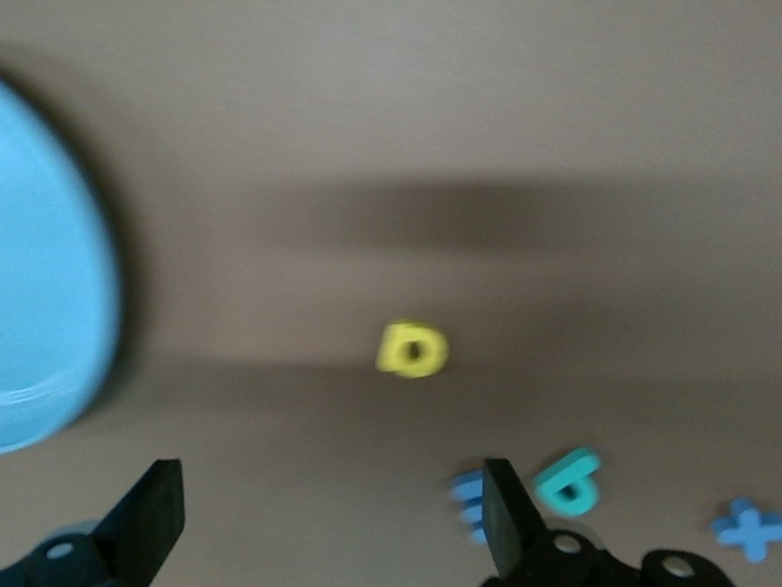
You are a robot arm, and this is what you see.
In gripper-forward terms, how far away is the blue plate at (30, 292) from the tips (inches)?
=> Close to 3.1 in.
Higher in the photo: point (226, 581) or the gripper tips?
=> The gripper tips are higher in the photo.
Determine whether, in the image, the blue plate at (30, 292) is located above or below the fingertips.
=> In the image, the blue plate at (30, 292) is above the fingertips.
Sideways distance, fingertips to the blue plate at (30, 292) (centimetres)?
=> 14.8 cm left, more or less.
